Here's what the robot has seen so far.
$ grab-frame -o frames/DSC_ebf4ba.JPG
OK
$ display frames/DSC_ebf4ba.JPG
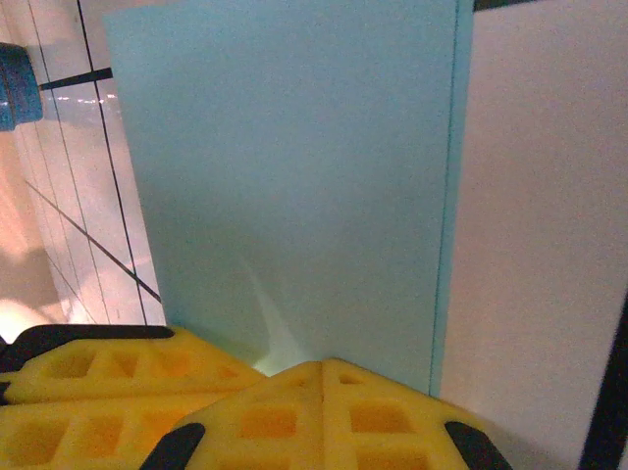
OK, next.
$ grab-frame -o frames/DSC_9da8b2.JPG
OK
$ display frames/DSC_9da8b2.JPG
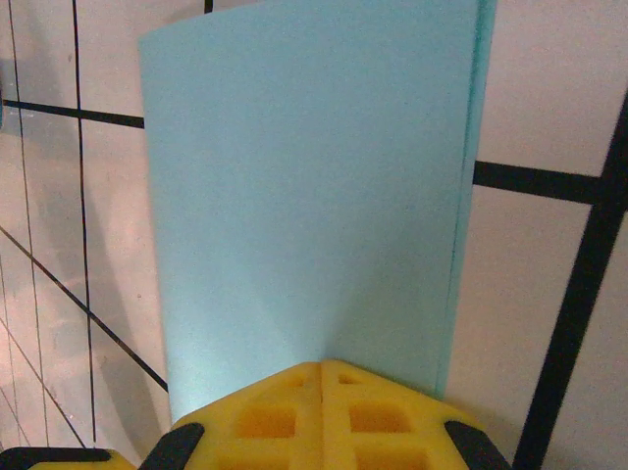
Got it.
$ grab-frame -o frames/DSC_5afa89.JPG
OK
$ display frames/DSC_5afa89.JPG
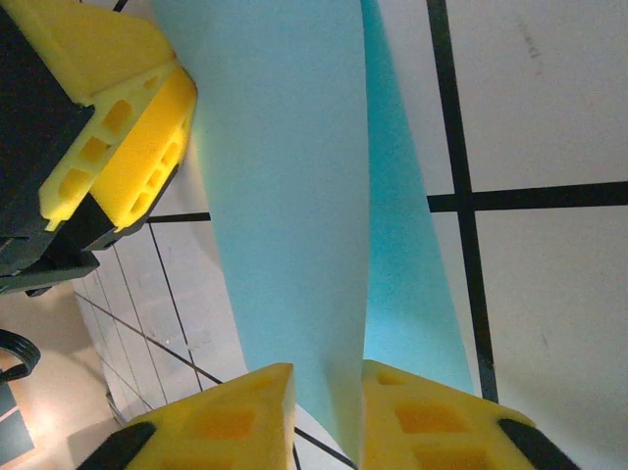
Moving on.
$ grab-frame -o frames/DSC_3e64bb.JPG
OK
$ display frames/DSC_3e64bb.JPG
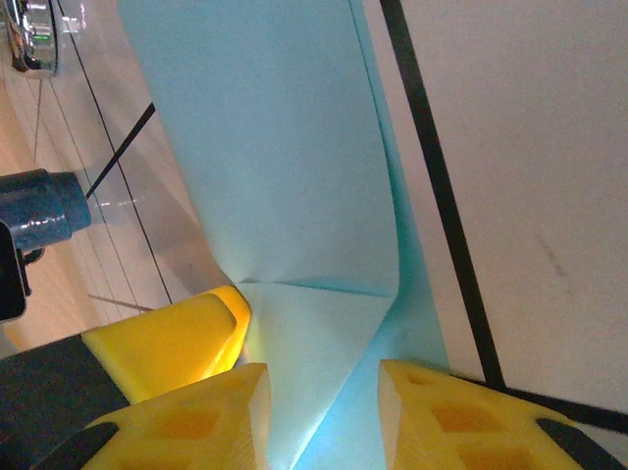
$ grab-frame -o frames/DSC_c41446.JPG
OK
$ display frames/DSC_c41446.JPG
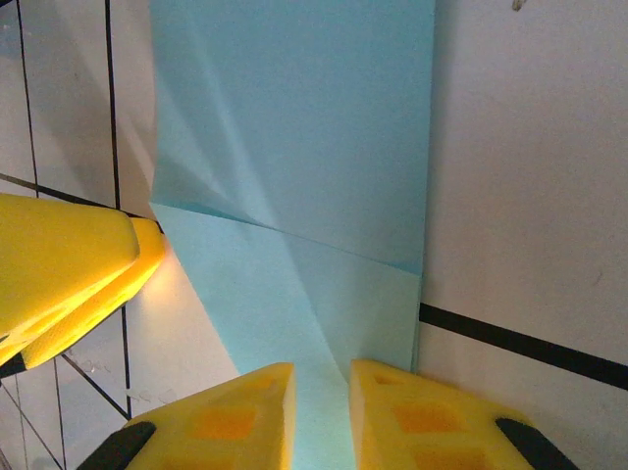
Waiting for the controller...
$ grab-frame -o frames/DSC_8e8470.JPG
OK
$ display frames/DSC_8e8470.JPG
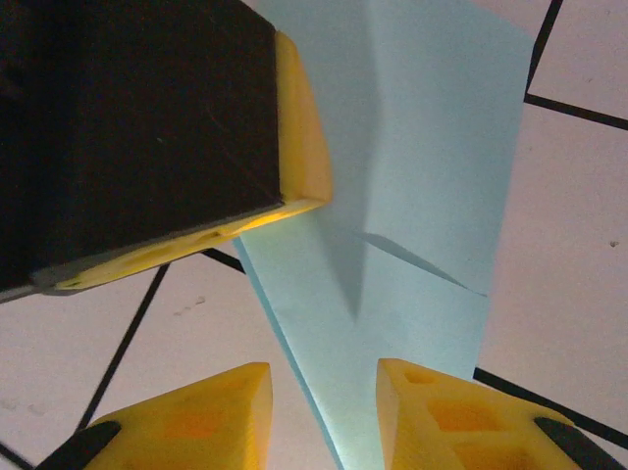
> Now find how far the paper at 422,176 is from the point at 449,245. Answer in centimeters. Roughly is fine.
3cm.
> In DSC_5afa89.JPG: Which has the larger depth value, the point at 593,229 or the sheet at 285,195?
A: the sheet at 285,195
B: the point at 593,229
A: the sheet at 285,195
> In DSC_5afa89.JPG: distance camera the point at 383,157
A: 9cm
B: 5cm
A: 9cm
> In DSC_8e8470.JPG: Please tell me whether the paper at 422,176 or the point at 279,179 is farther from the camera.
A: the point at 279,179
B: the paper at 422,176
B: the paper at 422,176
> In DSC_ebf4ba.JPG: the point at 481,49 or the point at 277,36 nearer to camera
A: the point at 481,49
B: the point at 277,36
A: the point at 481,49
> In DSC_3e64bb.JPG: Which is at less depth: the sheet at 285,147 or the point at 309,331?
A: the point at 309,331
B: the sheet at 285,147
B: the sheet at 285,147
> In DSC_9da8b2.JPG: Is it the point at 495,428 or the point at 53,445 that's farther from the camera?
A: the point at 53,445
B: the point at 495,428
A: the point at 53,445
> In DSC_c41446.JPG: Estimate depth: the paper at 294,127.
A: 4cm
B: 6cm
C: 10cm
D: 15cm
C: 10cm
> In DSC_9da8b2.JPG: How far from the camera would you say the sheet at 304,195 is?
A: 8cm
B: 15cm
A: 8cm
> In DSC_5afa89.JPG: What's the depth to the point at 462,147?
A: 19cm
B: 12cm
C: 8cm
C: 8cm
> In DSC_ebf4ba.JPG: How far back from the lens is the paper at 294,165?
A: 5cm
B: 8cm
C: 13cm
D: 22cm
B: 8cm
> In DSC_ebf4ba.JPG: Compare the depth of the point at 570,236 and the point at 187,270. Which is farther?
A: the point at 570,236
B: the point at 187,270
B: the point at 187,270
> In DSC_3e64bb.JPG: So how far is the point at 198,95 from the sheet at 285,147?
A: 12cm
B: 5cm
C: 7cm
B: 5cm
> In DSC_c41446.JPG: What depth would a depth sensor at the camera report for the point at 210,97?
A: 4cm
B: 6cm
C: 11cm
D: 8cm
C: 11cm
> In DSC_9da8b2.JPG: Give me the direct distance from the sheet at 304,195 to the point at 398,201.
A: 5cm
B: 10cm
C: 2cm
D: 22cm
C: 2cm
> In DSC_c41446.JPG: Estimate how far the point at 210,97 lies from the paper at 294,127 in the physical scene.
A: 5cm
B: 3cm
B: 3cm
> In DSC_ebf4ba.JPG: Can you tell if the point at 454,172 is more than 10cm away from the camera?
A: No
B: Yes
A: No
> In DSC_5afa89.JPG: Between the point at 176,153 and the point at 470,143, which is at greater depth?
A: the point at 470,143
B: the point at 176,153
B: the point at 176,153
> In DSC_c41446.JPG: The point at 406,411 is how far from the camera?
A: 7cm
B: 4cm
A: 7cm
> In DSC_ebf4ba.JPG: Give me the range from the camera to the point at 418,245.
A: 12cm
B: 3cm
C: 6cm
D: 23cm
C: 6cm
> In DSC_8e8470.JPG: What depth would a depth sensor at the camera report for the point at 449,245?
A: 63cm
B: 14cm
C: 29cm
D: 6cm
B: 14cm
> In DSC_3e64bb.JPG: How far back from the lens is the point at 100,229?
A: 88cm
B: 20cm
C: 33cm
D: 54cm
C: 33cm
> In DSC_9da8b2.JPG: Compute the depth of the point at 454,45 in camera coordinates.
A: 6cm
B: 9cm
A: 6cm
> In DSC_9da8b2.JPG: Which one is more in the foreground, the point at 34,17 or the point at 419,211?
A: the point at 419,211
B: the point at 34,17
A: the point at 419,211
